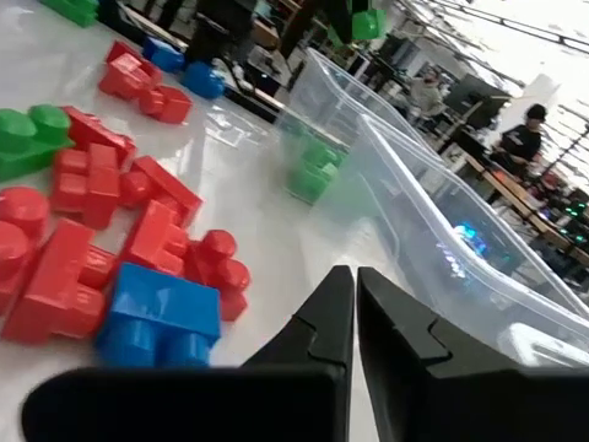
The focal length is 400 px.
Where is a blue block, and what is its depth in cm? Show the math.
Position in the image: (161, 329)
Endpoints: (110, 310), (214, 342)
Span in the image = √((214 - 110)² + (342 - 310)²) = 109 px
Physical span ≈ 5.9 cm
Depth = focal length · physical span / span in the image = 400 · 5.9 / 109 = 21.7 cm
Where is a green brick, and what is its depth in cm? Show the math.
Position in the image: (9, 149)
Endpoints: (8, 109), (24, 175)
Span in the image = √((24 - 8)² + (175 - 109)²) = 68 px
Physical span ≈ 4.5 cm
Depth = focal length · physical span / span in the image = 400 · 4.5 / 68 = 26.5 cm
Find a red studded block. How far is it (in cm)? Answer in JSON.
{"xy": [85, 189], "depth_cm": 27.0}
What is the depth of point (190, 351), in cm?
21.4
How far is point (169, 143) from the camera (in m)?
0.45
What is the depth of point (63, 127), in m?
0.30
